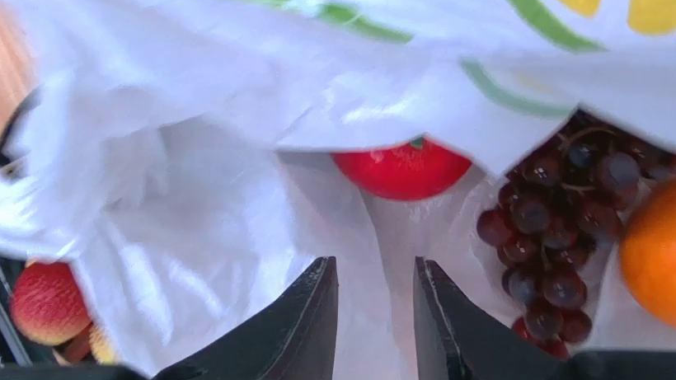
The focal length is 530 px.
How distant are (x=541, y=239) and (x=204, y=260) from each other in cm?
16.7

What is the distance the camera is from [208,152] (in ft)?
0.750

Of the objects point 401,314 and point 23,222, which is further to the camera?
point 401,314

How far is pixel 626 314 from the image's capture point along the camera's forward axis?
0.968 ft

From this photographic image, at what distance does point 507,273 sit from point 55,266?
0.753ft

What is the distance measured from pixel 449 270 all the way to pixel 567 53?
0.249 m

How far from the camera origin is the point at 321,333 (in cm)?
11.0

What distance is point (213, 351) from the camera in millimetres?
85

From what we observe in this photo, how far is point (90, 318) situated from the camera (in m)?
0.258

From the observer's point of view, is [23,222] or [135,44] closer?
[135,44]

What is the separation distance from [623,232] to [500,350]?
22.0 cm

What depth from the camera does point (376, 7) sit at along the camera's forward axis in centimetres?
8.3

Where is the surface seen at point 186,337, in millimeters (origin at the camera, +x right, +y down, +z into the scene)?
(-53, 53, 192)

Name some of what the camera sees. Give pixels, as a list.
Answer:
- bag [213, 222]
- red apple [403, 169]

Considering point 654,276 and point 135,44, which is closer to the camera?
point 135,44

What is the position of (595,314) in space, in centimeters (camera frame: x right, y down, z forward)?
(15.1, 7.3, 29.8)

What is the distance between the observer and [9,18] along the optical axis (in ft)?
1.040

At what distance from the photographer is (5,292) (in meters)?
0.384
